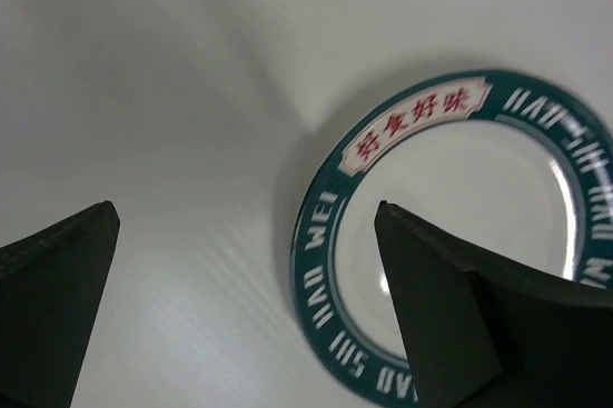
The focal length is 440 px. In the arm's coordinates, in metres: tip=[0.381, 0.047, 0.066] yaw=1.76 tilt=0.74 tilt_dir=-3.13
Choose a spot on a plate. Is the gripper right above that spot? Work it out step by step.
Plate: at (493, 152)
Going straight down, the gripper lands at: (228, 181)
Error right in the image ≈ 0.131 m
Error up in the image ≈ 0.010 m
Image right, in the arm's axes = (cos(yaw), sin(yaw)) = (cos(1.76), sin(1.76)) = (-0.188, 0.982)
Image up, in the arm's axes = (-sin(yaw), cos(yaw)) = (-0.982, -0.188)
Move = error right * image right + error up * image up = 0.131 * (-0.188, 0.982) + 0.010 * (-0.982, -0.188) = (-0.034, 0.127) m
Target = tip + move = (0.381, 0.047) + (-0.034, 0.127) = (0.347, 0.174) m
Length of the move = sqrt((-0.034)^2 + 0.127^2) = 0.131 m
Lined up (within 0.02 m)? 0.131 >= 0.02, so no
